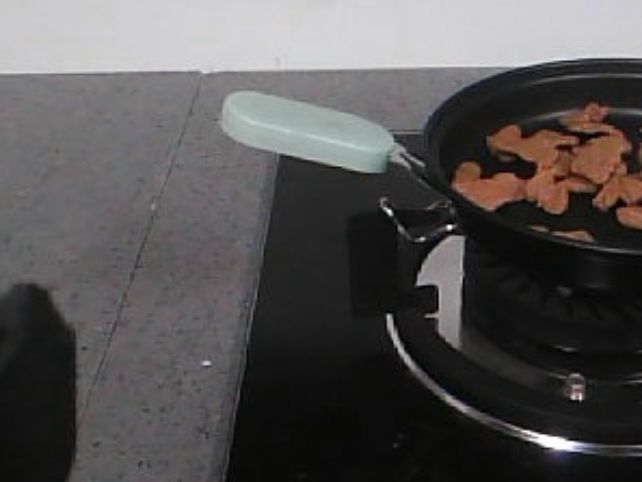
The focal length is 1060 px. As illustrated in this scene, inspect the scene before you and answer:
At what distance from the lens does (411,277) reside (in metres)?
0.46

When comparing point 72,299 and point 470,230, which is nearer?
point 470,230

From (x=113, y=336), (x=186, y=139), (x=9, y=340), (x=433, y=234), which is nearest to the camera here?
(x=9, y=340)

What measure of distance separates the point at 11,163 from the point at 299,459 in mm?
294

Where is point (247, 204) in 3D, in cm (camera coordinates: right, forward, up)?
(-3.9, 56.4, 2.0)

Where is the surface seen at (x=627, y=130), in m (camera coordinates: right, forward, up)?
(0.137, 0.465, 0.049)

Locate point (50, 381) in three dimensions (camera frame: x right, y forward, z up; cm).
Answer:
(-2.6, 10.7, -1.3)

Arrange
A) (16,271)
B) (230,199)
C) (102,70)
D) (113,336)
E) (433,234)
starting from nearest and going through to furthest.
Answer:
(433,234)
(113,336)
(16,271)
(230,199)
(102,70)

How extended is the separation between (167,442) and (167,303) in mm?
89

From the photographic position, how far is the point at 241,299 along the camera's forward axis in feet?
1.62

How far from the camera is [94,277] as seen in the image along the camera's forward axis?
51.4cm

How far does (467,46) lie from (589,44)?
0.265 feet

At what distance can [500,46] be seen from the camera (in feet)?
2.26

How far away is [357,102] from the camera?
66.2cm

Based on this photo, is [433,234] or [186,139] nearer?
[433,234]

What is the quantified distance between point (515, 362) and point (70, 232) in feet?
0.80

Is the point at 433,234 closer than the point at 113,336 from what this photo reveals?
Yes

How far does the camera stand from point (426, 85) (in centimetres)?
67.9

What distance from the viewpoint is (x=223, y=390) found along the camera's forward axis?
443 millimetres

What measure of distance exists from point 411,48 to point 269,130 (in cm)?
33.6

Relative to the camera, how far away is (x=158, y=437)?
42.2cm

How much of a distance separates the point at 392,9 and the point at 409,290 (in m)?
0.29

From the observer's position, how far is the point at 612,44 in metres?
0.69
